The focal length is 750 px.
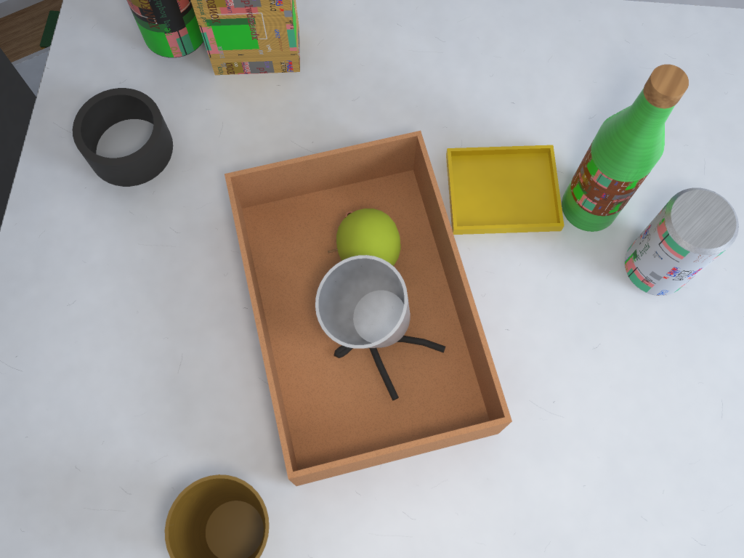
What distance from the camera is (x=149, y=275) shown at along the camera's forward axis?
2.573ft

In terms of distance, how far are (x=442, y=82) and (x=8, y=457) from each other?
600 millimetres

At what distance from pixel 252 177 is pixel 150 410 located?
0.817ft

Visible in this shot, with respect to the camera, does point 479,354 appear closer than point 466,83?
Yes

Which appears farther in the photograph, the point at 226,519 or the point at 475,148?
the point at 475,148

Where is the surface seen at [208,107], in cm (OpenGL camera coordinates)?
(-18.4, 19.4, -85.3)

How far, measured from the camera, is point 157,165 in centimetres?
81.0

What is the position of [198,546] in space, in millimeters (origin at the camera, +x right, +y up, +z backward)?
(-153, -237, -668)

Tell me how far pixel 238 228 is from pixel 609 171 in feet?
1.14

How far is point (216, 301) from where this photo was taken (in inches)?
30.51

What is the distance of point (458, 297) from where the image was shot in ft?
2.44

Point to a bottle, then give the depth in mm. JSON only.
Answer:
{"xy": [623, 152], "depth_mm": 663}

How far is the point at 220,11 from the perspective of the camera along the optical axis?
767mm

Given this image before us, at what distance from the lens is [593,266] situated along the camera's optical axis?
2.591ft

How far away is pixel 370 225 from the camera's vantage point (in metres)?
0.73

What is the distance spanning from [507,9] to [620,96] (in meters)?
0.17

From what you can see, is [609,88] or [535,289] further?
[609,88]

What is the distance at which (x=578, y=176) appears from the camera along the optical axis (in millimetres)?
747
